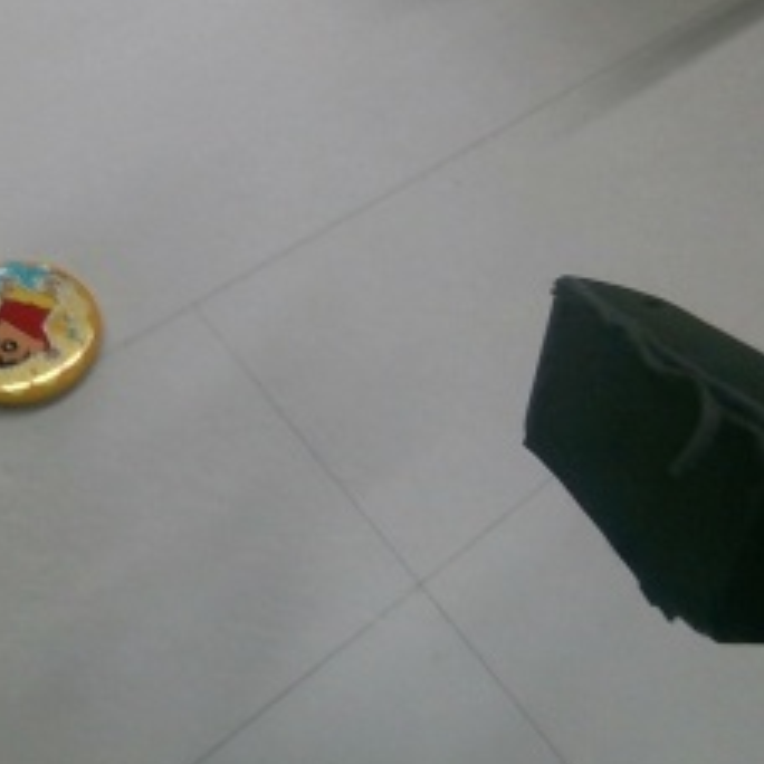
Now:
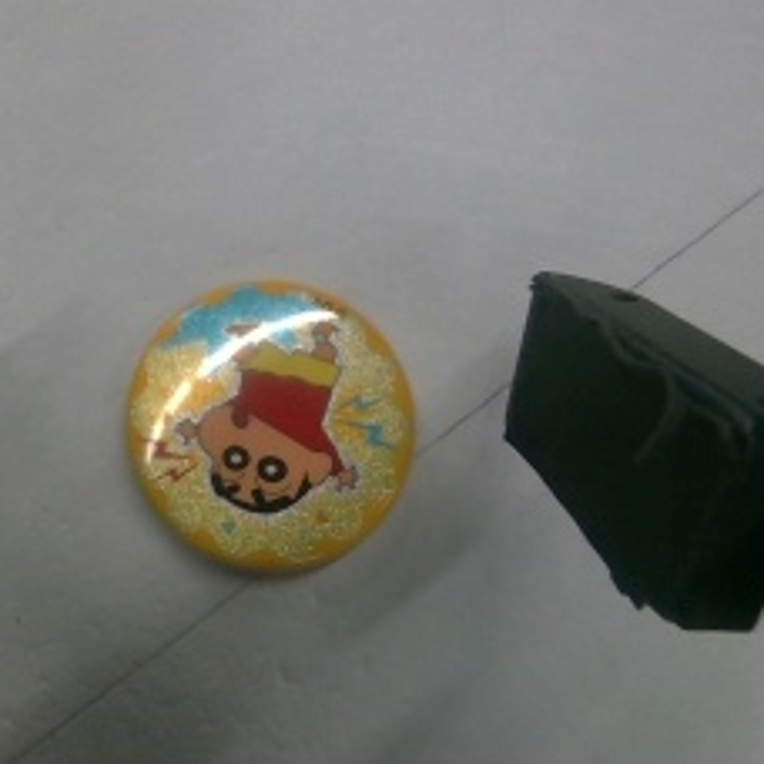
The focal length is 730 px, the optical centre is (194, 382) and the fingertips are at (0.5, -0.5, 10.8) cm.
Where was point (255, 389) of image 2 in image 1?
[8, 308]
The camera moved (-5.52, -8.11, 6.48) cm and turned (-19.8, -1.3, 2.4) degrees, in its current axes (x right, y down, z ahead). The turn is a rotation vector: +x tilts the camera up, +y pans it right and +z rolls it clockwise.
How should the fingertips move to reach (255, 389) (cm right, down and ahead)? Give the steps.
In image 1: (8, 308)
Lens distortion: small
With the camera's turn undone = (8, 308) rotated by (19.8, 1.3, -2.4) degrees = (-1, 43)
Shift in y = 43 − 389 = -346 px
Pixels from centre = 43 − 382 = -339 px
Depth = (focal length × move down − pixels from centre × move ahead) / shift = (730 × (-8.11) − (-339) × 6.48) / (-346) = (-5920.3 − (-2196.72)) / (-346) = -3723.58 / (-346) = 10.8 cm
Right of the camera = (x − centre x) × depth / focal length = (255 − 194) × 10.8 / 730 = 0.9 cm
Down from the camera = (y − centre y) × depth / focal length = (389 − 382) × 10.8 / 730 = 0.1 cm
From the fingertips = (right, down, depth) − fingertips = (0.9, 0.1, 10.8) − (0.5, -0.5, 10.8) = (0.4, 0.6, 0.0) cm
Would the fingertips close on that exact spot? yes
